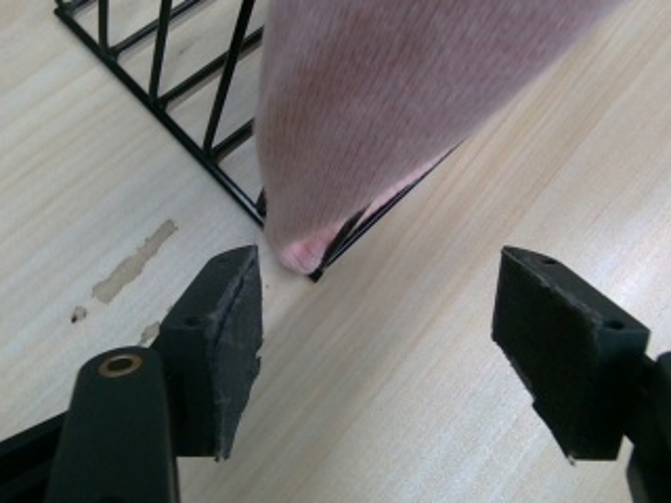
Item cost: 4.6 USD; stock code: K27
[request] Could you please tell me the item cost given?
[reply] The item cost given is 4.6 USD.
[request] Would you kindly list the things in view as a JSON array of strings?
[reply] ["pink ribbed fabric", "black wire frame", "light wood-grain surface", "dark gripper jaws"]
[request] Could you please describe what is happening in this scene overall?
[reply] A dark two-jawed gripper is held open above a light wood-grain surface. Ahead of it, a pink ribbed fabric item is draped over the corner of a black wire frame. The surface has a few worn or stained patches on the left.
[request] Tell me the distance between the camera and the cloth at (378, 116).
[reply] roughly 3.3 inches
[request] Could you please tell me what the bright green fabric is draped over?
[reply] The fabric is actually pink rather than green, and it is draped over a black wire frame.
